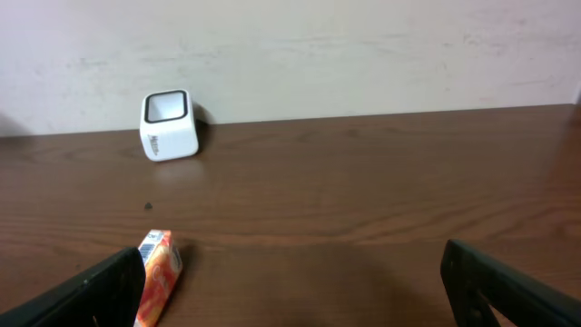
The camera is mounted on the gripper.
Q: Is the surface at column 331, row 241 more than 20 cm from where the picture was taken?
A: yes
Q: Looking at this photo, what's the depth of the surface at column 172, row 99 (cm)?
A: About 51.3 cm from the camera.
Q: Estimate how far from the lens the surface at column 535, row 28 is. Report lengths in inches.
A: The surface at column 535, row 28 sits about 19.4 in away.
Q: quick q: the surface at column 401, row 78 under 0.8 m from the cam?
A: yes
